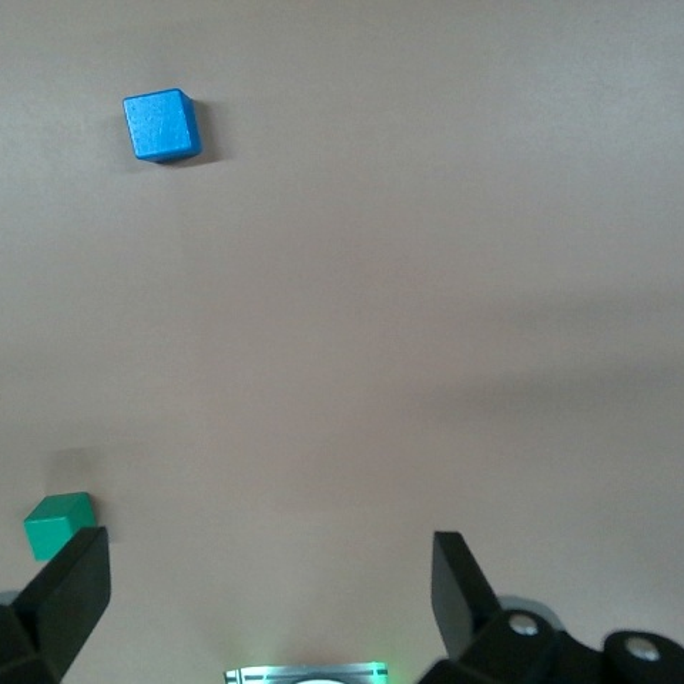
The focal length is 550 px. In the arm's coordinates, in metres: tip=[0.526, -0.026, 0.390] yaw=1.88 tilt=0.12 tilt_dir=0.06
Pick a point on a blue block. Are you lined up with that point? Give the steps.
Blue block: pixel (158, 117)
Spot straight below the gripper: (309, 312)
Gap right in the picture ≈ -0.122 m
Gap up in the picture ≈ 0.176 m
Picture right, in the arm's axes = (cos(yaw), sin(yaw)) = (cos(1.88), sin(1.88)) = (-0.304, 0.953)
Picture up, in the arm's axes = (-sin(yaw), cos(yaw)) = (-0.953, -0.304)
Move = gap right × picture right + gap up × picture up = -0.122 × (-0.304, 0.953) + 0.176 × (-0.953, -0.304) = (-0.131, -0.170) m
Goal = tip + move = (0.526, -0.026) + (-0.131, -0.170) = (0.395, -0.196) m
Length of the move = √((-0.131)² + (-0.170)²) = 0.215 m
Lined up (within 0.02 m)? 0.215 ≥ 0.02, so no
